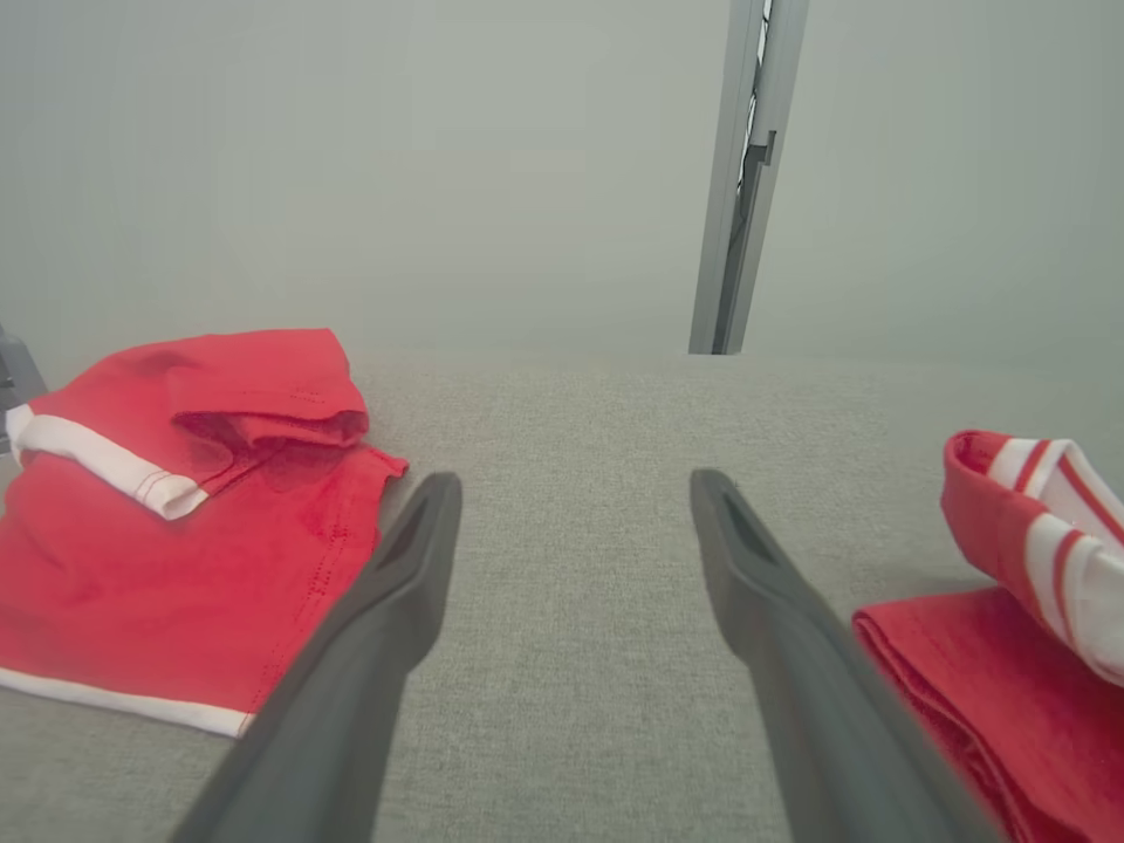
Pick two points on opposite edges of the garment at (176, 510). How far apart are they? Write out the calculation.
True size ≈ 18.0 cm
Opposite edges: (77, 702), (270, 331)
Apparent size = √((270 - 77)² + (702 - 331)²) = 418 px
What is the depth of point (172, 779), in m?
0.174
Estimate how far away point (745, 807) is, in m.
0.170
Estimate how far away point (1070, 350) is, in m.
0.744
